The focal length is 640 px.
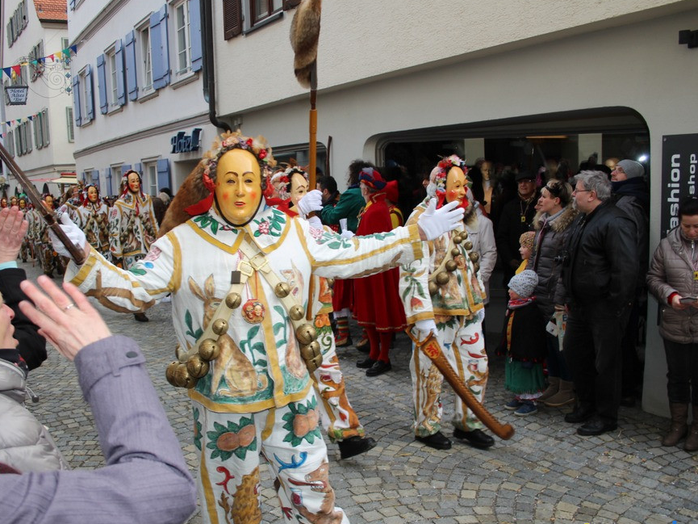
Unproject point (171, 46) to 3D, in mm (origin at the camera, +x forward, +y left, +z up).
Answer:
(13114, 3671, 4451)

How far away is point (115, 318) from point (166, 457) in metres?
9.06

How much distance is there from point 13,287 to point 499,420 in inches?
142

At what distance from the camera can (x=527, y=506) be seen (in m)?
3.54

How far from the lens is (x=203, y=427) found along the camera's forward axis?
2636 mm

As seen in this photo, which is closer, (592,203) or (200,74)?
(592,203)

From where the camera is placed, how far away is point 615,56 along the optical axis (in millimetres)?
4984

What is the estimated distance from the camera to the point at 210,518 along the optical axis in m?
2.64

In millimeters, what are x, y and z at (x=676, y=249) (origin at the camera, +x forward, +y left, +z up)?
(4346, -2184, 86)

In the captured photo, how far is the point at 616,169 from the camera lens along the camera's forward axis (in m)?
5.19

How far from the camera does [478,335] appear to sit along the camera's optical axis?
14.0 ft

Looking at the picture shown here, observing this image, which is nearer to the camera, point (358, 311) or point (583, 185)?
point (583, 185)

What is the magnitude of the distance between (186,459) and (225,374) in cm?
201

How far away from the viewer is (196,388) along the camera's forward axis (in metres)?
2.65

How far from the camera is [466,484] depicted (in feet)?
12.5

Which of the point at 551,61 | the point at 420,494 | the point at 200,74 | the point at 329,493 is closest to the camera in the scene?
the point at 329,493

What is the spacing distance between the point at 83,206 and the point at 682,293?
1245 centimetres

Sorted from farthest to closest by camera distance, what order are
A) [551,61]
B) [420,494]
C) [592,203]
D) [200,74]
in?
[200,74] > [551,61] > [592,203] > [420,494]

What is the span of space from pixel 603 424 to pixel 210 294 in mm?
3251

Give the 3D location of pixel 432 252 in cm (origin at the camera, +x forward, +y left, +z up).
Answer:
(425, -55, 6)

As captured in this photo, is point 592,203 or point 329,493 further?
point 592,203

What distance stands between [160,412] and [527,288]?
4.23 metres

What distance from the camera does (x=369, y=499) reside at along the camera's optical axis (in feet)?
12.0
